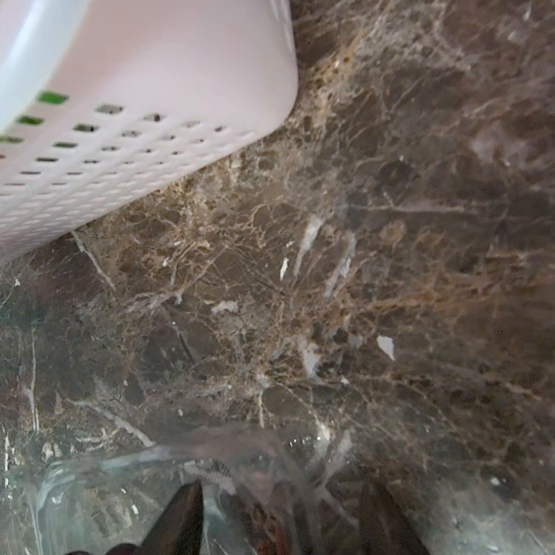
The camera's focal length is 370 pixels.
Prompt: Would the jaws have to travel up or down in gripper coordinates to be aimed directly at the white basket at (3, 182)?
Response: up

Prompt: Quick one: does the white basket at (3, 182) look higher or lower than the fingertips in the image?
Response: higher

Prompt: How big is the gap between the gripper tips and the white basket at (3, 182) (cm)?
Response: 11.9 centimetres

